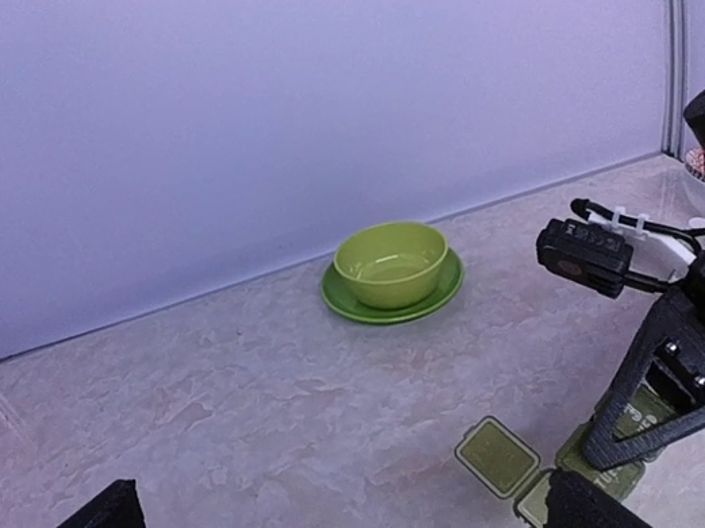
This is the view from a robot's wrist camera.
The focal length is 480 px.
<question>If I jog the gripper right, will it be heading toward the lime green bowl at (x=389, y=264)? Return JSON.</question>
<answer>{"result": true}</answer>
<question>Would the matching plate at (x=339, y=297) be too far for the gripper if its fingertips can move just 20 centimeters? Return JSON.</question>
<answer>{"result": true}</answer>
